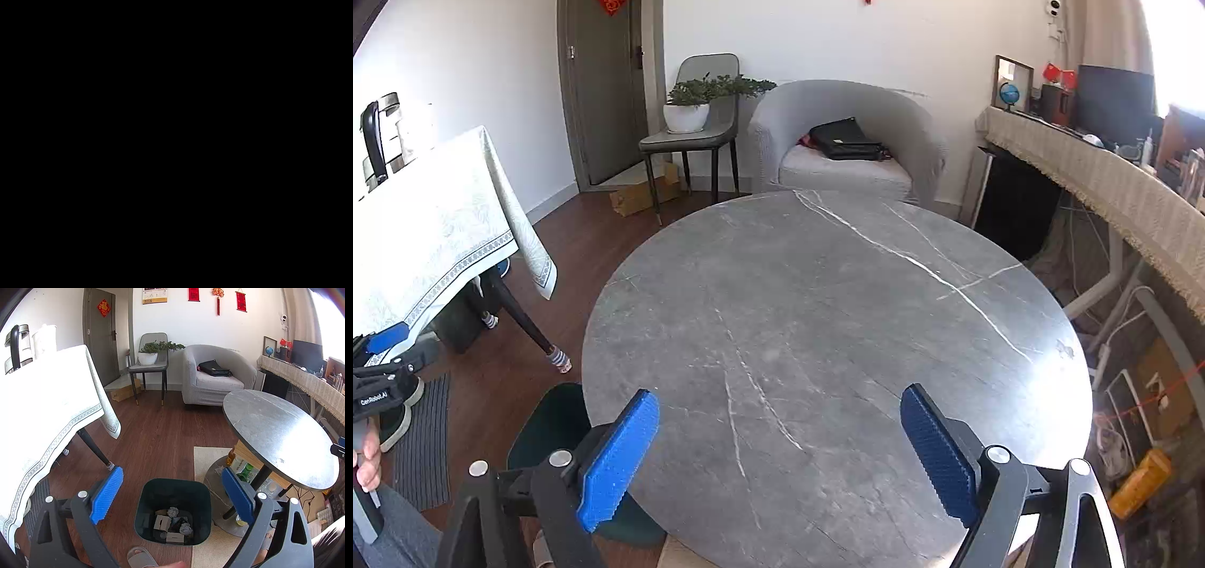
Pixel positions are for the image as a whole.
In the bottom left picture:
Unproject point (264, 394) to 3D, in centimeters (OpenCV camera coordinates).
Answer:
(40.1, -15.6, 45.3)

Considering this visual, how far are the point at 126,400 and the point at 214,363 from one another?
1.168 metres

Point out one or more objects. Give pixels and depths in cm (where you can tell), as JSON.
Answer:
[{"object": "round grey desk", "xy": [280, 443], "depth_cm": 21.7}, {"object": "potted plant", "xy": [151, 352], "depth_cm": 116.8}, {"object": "cloth-covered table", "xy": [43, 408]}, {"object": "grey slipper", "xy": [141, 557]}, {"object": "grey armchair", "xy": [215, 378], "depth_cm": 111.5}, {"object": "dark green trash bin", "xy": [172, 488], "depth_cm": 45.8}]

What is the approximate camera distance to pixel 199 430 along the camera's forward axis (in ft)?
3.610

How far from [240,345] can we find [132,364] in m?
1.504

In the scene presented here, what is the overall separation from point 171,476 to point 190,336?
1.574 metres

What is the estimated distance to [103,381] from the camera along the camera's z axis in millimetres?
2112

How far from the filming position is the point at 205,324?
3.957 feet

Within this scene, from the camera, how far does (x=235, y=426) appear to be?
265 mm

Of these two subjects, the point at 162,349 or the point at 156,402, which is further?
the point at 156,402

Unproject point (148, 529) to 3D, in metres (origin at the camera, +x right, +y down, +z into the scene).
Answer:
(-0.097, 0.428, 0.449)

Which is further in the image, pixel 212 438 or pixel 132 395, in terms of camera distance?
pixel 132 395

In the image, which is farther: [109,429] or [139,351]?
[139,351]

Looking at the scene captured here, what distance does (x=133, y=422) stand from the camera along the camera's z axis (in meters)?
1.205

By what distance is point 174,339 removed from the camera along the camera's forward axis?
4.536ft

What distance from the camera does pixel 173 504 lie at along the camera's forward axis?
55.7 cm

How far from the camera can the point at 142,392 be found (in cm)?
180.5

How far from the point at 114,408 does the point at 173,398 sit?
0.733m
